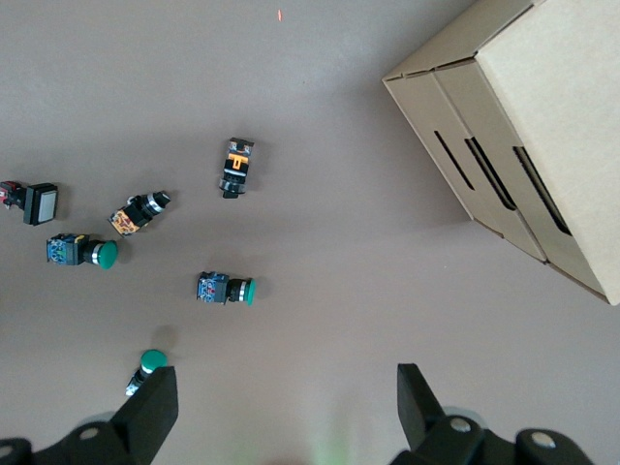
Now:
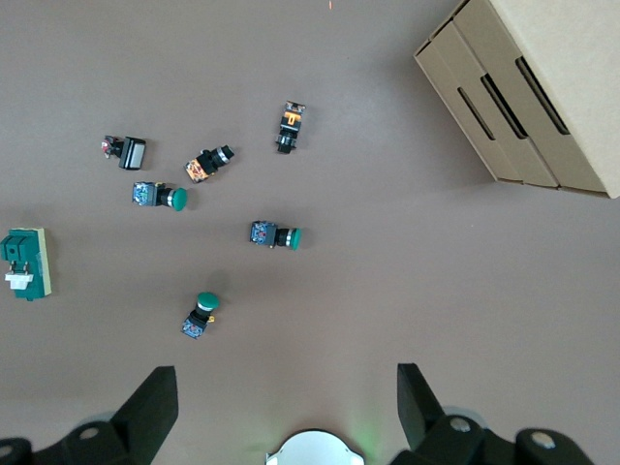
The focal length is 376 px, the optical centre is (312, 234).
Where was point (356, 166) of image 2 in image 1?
[317, 208]
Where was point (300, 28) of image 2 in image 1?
[242, 45]
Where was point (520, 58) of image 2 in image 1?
[521, 148]
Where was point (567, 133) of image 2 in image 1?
[568, 233]
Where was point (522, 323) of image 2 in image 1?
[492, 357]
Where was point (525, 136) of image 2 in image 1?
[514, 207]
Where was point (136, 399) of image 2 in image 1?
on the gripper
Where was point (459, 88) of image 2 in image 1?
[436, 132]
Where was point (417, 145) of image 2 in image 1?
[385, 183]
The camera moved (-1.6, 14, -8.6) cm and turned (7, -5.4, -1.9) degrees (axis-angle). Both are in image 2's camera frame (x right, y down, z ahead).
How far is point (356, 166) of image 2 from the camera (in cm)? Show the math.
Match in image 1: (317, 208)
Lens distortion: small
With the camera's turn undone = (317, 208) rotated by (-7, 5.4, 1.9) degrees = (353, 255)
Shift in y = 255 - 166 = 89 px
Pixels from centre = 255 - 234 = 21 px
Depth = (focal length · move down - pixels from centre · move ahead) / shift = (376 · 14 - 21 · (-8.6)) / 89 = (5264 - (-180.6)) / 89 = 5444.6 / 89 = 61.2 cm
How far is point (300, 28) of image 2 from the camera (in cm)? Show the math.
Match in image 1: (242, 45)
Lens distortion: small
With the camera's turn undone = (242, 45) rotated by (-7, 5.4, 1.9) degrees = (286, 100)
Shift in y = 100 - 28 = 72 px
Pixels from centre = 100 - 234 = -134 px
Depth = (focal length · move down - pixels from centre · move ahead) / shift = (376 · 14 - (-134) · (-8.6)) / 72 = (5264 - 1152.4) / 72 = 4111.6 / 72 = 57.1 cm
